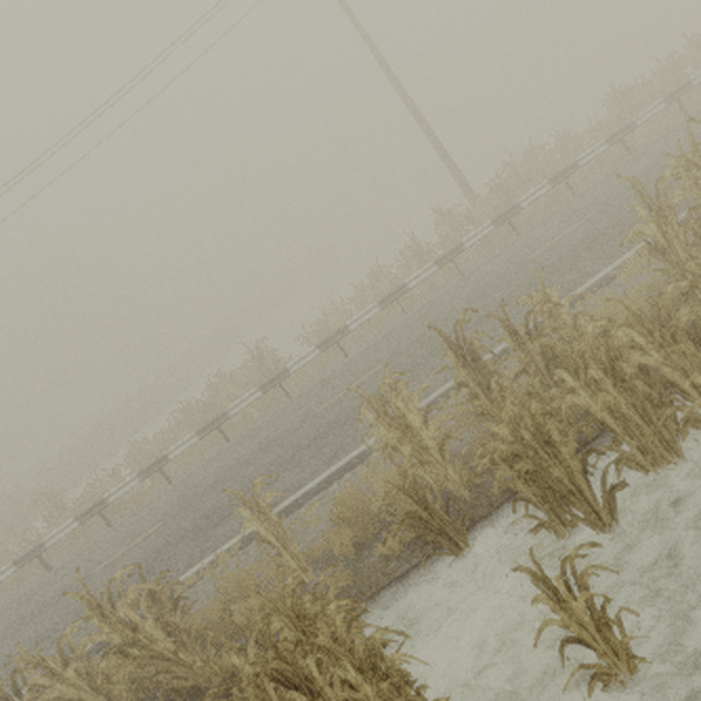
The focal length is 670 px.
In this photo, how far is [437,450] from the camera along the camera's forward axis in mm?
7709

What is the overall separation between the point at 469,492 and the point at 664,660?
3.36m

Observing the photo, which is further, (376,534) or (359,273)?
(359,273)

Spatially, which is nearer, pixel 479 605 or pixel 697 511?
pixel 697 511

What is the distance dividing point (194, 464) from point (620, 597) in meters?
16.2

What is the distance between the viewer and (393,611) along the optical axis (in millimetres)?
7894

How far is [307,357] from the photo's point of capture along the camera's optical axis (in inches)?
744

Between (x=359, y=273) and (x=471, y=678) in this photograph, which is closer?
(x=471, y=678)

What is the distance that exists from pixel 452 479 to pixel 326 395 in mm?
8150

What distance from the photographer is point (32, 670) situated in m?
8.47

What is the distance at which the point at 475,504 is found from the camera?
26.6 ft

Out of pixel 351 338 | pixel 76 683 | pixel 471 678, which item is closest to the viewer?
pixel 471 678

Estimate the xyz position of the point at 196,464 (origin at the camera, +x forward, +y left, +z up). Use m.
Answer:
(20.33, 4.35, -3.19)

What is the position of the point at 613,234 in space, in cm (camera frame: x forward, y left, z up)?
(1233, -508, 225)

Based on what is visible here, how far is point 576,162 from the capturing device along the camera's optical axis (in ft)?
58.9

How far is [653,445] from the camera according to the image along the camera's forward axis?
6.40 metres

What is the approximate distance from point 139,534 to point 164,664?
842 cm

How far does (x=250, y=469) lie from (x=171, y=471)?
8.19 metres

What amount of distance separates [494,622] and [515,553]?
82 cm

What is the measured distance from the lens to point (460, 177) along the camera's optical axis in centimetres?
2401

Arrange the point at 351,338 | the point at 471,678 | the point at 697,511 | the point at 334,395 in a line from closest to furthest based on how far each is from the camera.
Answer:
the point at 697,511 → the point at 471,678 → the point at 334,395 → the point at 351,338
